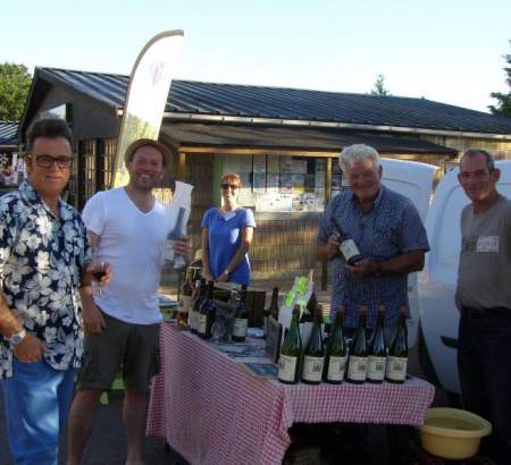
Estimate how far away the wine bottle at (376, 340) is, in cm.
339.3
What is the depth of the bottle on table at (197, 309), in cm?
435.2
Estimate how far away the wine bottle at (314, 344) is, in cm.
328.7
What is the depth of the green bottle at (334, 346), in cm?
333.4
